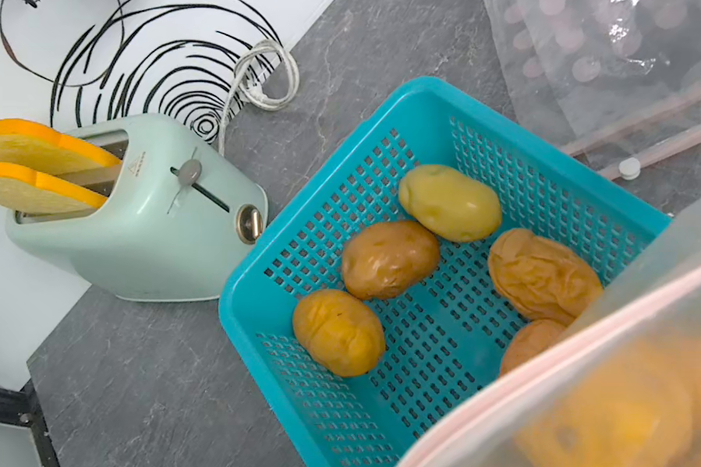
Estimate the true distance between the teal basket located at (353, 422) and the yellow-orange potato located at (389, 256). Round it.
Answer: Approx. 13 cm
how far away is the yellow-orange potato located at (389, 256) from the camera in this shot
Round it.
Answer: Approx. 44 cm
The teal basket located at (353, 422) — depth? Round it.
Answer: Approx. 42 cm
